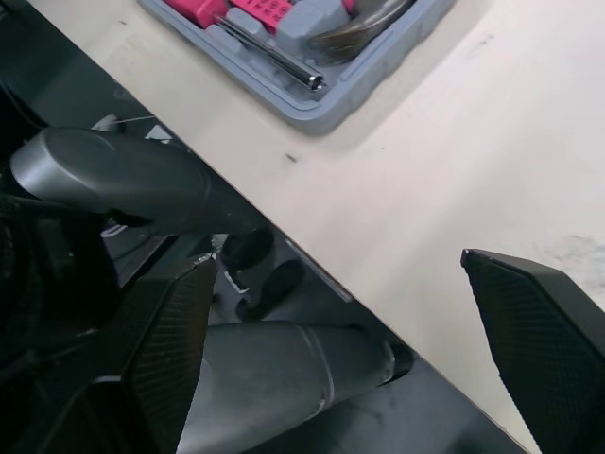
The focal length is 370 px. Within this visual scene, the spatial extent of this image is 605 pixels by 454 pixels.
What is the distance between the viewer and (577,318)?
0.063 m

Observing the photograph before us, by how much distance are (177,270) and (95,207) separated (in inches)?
11.99

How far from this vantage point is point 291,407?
0.290m

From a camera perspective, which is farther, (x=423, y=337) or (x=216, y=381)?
(x=216, y=381)

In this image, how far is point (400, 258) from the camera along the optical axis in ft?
0.540

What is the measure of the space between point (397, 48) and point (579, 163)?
0.095 metres

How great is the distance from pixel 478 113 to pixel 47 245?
296 millimetres

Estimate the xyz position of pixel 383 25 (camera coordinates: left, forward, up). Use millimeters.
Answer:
(-39, 181, 98)

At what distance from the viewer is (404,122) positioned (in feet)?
0.598

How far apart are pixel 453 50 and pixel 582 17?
2.22 inches

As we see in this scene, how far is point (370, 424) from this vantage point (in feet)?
2.577

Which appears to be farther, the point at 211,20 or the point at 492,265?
the point at 211,20

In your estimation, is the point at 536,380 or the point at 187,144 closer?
the point at 536,380

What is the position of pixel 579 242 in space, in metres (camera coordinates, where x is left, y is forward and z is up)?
(-0.109, 0.146, -0.007)

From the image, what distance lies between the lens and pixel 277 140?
20.0cm

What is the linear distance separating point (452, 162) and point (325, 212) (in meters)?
0.062

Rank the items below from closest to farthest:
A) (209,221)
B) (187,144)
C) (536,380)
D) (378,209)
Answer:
(536,380) → (378,209) → (187,144) → (209,221)

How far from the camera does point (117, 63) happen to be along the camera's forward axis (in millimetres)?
256

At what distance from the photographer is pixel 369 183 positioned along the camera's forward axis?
0.179 m

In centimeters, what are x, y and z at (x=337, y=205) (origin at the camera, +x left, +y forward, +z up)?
(-1.7, 18.0, 1.0)

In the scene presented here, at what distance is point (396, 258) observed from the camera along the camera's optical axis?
165 millimetres

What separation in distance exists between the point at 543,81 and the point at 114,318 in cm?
19.4

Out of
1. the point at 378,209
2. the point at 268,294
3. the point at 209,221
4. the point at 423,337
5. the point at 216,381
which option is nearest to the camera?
the point at 423,337
